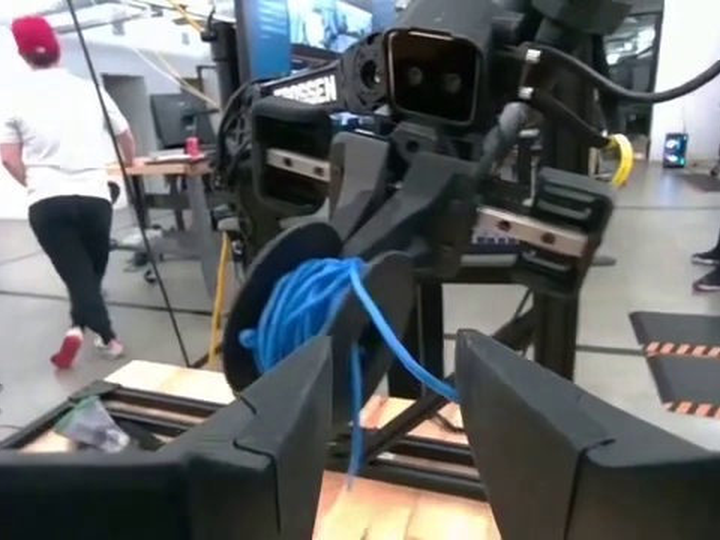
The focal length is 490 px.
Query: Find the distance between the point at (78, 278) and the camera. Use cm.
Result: 247
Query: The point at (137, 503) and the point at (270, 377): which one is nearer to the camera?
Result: point at (137, 503)
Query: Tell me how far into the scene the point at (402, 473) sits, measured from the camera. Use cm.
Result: 60
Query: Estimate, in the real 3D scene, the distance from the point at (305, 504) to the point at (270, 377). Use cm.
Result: 2
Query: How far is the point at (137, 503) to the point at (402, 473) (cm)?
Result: 62
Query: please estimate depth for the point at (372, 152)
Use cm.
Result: 24
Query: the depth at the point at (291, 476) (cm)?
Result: 7
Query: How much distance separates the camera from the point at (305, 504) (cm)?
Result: 8
